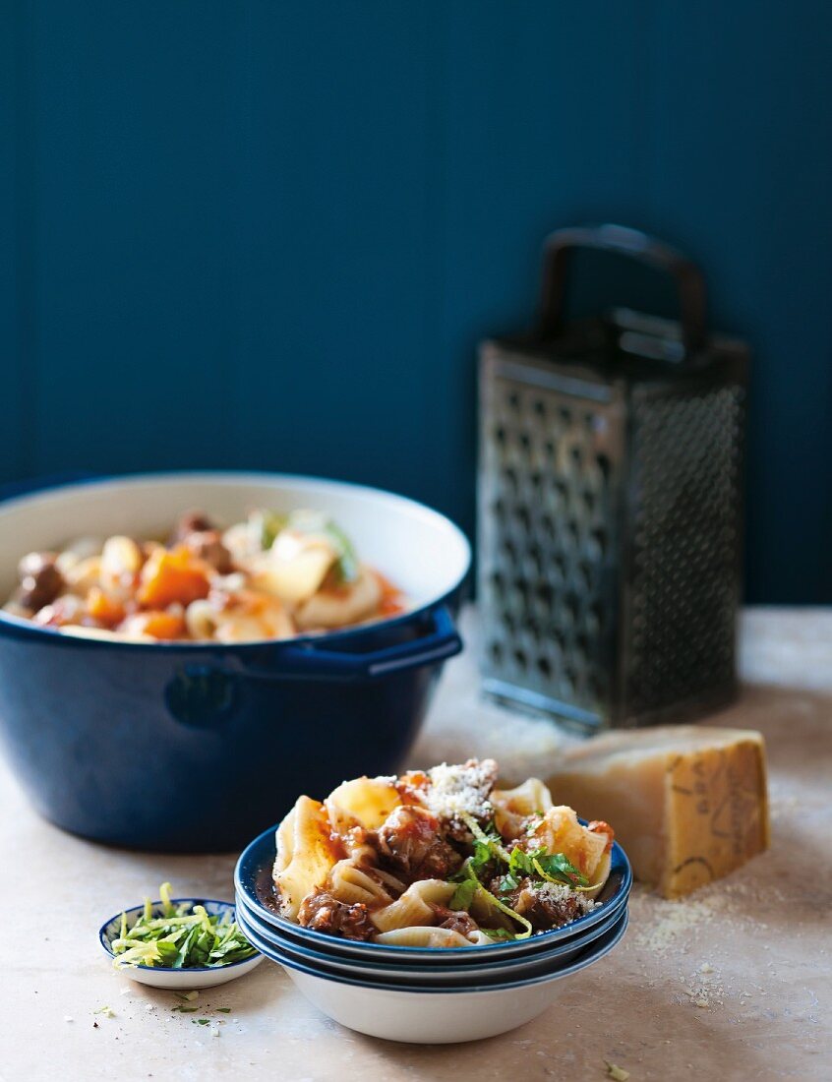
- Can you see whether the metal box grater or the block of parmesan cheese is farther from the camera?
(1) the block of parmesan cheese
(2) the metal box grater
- (2)
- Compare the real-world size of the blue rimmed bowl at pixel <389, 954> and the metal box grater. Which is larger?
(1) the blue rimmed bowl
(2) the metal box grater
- (2)
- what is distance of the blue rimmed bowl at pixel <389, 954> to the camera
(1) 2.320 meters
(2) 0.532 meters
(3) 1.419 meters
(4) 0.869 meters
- (4)
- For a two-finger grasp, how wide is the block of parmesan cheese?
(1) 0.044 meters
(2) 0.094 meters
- (2)
